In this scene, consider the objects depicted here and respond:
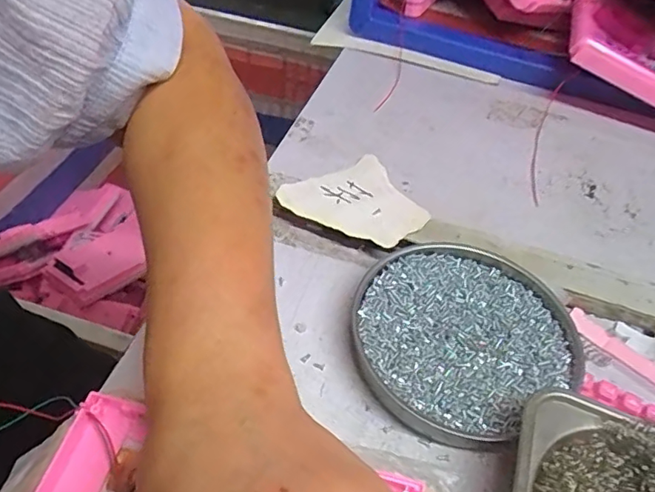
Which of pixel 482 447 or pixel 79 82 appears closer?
pixel 79 82

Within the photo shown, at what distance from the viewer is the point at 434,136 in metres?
0.49

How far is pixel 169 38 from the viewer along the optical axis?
27.9 centimetres

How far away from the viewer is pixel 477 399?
310mm

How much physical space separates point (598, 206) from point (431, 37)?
250 mm

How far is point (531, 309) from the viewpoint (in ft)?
1.16

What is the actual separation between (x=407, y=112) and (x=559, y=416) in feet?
1.03

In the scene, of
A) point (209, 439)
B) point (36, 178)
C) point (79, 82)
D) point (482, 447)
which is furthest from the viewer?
point (36, 178)

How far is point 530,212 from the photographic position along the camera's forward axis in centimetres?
42.9

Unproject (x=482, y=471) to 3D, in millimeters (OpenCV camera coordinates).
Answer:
(84, 123, 296)

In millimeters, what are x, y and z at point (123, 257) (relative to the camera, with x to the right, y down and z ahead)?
(-347, 19, 897)

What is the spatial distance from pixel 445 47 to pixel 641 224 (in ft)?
0.89

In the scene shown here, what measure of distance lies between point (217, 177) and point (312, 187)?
0.16 metres

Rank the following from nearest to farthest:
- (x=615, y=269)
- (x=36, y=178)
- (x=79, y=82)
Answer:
(x=79, y=82), (x=615, y=269), (x=36, y=178)

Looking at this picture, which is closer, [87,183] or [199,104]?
[199,104]

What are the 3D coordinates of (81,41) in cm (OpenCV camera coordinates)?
(-11.1, -9.2, 23.7)

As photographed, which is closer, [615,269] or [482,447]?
[482,447]

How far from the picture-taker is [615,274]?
0.39 metres

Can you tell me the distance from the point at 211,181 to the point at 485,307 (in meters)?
0.20

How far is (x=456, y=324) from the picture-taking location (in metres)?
0.35

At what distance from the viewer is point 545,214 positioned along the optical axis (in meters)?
0.43

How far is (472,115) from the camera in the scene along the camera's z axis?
52.1 centimetres

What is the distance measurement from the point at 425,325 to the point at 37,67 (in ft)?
0.85
